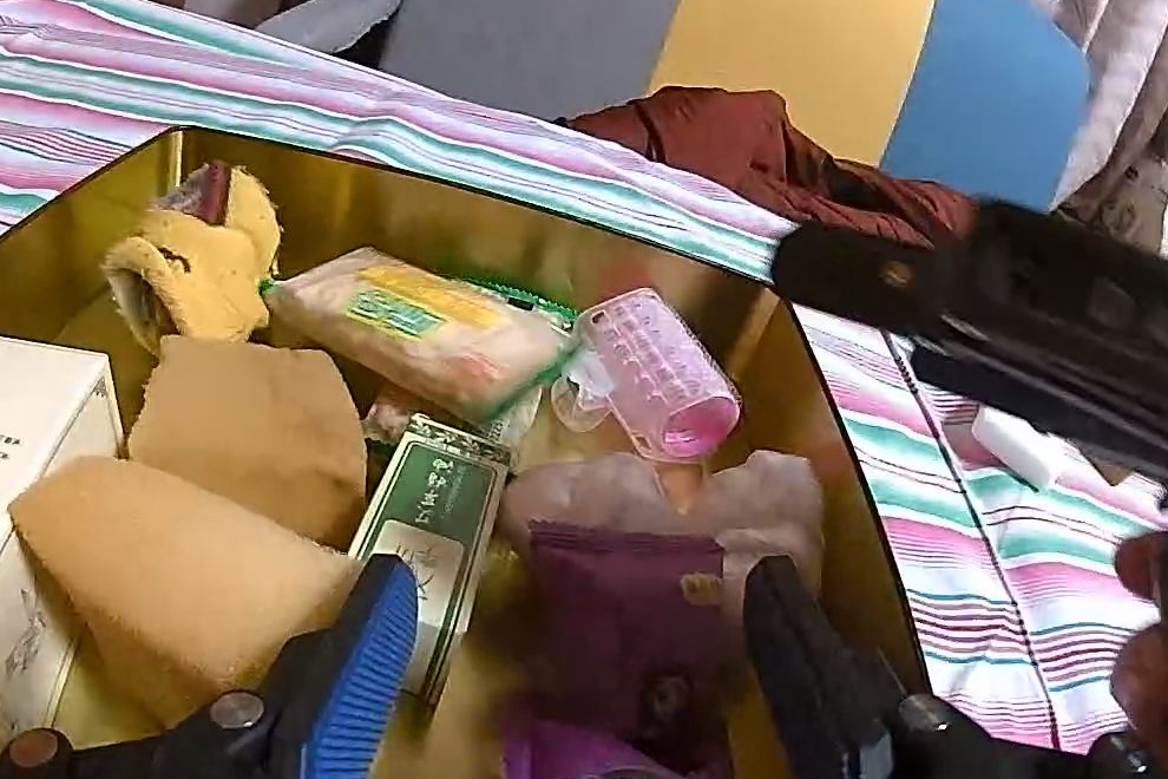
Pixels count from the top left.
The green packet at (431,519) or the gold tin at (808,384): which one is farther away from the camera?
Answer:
The gold tin
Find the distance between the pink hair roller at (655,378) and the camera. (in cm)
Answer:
~25.6 cm
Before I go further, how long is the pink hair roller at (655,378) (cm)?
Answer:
~7.1 cm
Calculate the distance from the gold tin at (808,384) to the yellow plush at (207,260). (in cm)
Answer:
~21.2 cm
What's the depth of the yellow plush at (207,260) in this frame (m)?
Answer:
~0.215 m
